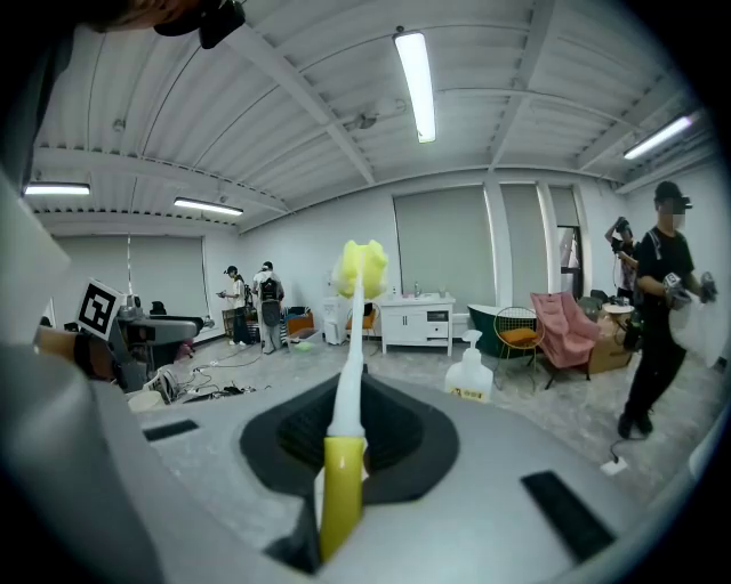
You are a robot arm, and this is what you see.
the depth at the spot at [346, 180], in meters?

2.708 meters

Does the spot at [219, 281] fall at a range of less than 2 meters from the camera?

no

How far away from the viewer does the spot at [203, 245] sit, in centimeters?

320.9 centimeters

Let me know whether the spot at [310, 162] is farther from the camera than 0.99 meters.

yes

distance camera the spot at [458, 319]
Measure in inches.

97.2 inches

